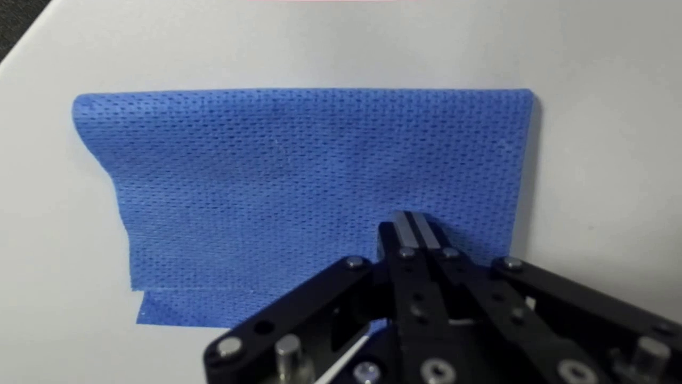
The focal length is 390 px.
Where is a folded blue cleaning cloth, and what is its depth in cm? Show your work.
Pixel: (266, 198)
Edges: (119, 211), (517, 201)
Size in the image = √((517 - 119)² + (211 - 201)²) = 398 px
Real size ≈ 18.5 cm
Depth = focal length · real size / size in the image = 390 · 18.5 / 398 = 18.1 cm
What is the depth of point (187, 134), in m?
0.165
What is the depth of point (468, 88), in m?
0.166
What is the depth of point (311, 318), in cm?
9.4
